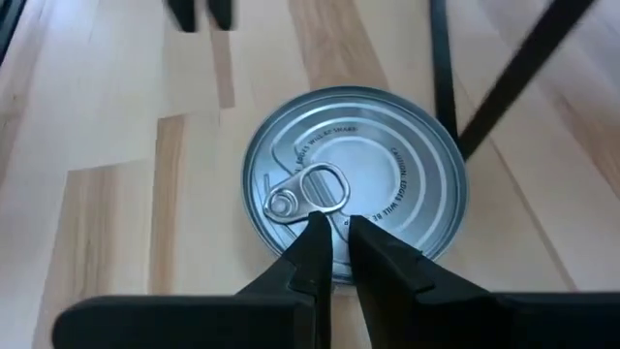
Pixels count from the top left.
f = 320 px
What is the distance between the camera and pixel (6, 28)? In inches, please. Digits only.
8.3
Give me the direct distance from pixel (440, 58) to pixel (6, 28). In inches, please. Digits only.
11.3
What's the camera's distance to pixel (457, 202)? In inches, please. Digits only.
4.5
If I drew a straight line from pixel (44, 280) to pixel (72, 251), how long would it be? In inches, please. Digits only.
0.6
